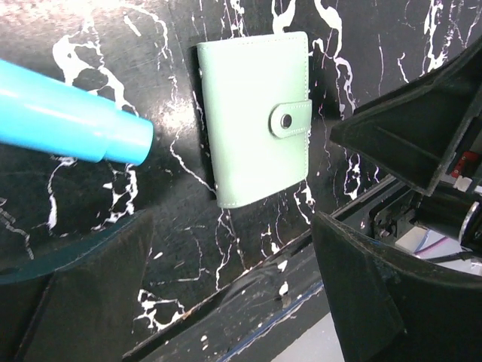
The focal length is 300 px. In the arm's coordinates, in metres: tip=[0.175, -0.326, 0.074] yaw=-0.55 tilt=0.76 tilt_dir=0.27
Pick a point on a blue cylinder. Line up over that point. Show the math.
Blue cylinder: at (49, 116)
Going straight down, the gripper lands at: (183, 184)
Error right in the picture ≈ -0.070 m
Error up in the picture ≈ 0.052 m
Picture right, in the arm's axes = (cos(yaw), sin(yaw)) = (cos(-0.55), sin(-0.55)) = (0.853, -0.523)
Picture up, in the arm's axes = (-sin(yaw), cos(yaw)) = (0.523, 0.853)
Move = error right × picture right + error up × picture up = -0.070 × (0.853, -0.523) + 0.052 × (0.523, 0.853) = (-0.033, 0.081) m
New position = tip + move = (0.175, -0.326) + (-0.033, 0.081) = (0.142, -0.245) m
Length of the move = √((-0.033)² + 0.081²) = 0.087 m
Lined up already (within 0.02 m)? 0.087 ≥ 0.02, so no
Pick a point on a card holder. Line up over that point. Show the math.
Card holder: at (253, 75)
Going straight down, the gripper lands at: (183, 184)
Error right in the picture ≈ 0.040 m
Error up in the picture ≈ 0.069 m
Picture right, in the arm's axes = (cos(yaw), sin(yaw)) = (cos(-0.55), sin(-0.55)) = (0.853, -0.523)
Picture up, in the arm's axes = (-sin(yaw), cos(yaw)) = (0.523, 0.853)
Move = error right × picture right + error up × picture up = 0.040 × (0.853, -0.523) + 0.069 × (0.523, 0.853) = (0.070, 0.038) m
New position = tip + move = (0.175, -0.326) + (0.070, 0.038) = (0.245, -0.288) m
Length of the move = √(0.070² + 0.038²) = 0.080 m
Lined up already (within 0.02 m)? 0.080 ≥ 0.02, so no
